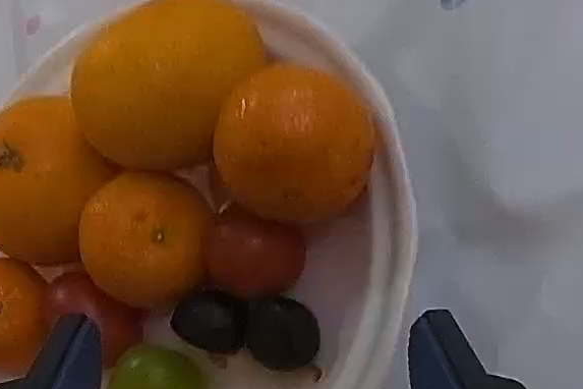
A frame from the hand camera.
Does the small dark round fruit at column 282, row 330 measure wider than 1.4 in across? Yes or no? No
